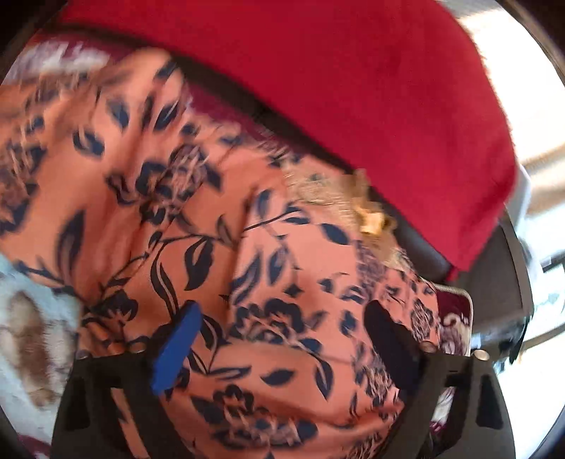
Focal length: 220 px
Point [421, 187] is farther from the camera than point [152, 203] by 245 millimeters.
By my estimate, point [427, 223] is 415 millimeters from the camera.
Seen from the camera, point [382, 70] lies at a depth of 254 millimeters.
